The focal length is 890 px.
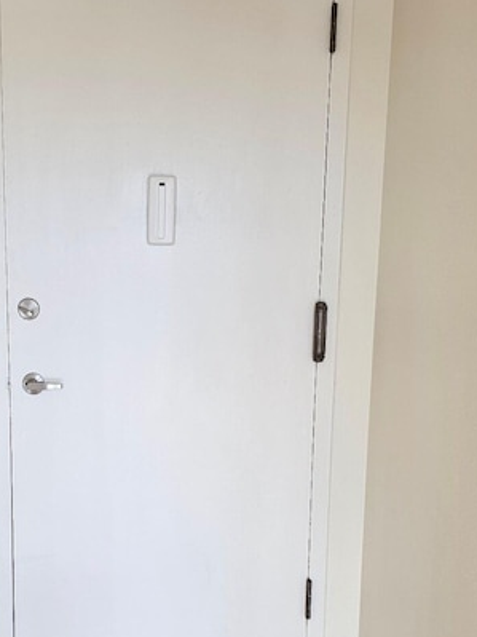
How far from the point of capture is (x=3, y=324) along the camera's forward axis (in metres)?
2.46

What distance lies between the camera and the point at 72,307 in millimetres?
2461

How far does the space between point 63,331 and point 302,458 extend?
764mm

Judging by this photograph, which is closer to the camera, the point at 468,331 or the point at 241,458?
the point at 468,331

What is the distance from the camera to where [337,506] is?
255 centimetres

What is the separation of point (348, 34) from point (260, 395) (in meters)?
0.97

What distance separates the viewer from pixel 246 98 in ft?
8.02

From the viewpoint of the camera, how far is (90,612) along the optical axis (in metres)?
2.53

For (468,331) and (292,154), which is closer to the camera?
(468,331)

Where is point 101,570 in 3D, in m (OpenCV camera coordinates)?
(-0.40, 0.73, 2.52)

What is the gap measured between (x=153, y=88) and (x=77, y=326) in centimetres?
66

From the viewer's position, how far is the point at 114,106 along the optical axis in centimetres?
243

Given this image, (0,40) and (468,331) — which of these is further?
(0,40)

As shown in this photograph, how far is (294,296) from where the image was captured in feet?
8.19

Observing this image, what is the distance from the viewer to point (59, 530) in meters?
2.51

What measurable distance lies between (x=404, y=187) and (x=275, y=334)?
0.52 metres

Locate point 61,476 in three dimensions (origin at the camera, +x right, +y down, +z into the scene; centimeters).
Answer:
(-51, 45, 250)

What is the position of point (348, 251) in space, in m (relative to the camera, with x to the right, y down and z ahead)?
(0.29, -0.17, 2.50)

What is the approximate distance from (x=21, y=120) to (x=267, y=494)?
1229mm

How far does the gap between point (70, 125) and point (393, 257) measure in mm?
914

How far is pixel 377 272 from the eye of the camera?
2.50 metres
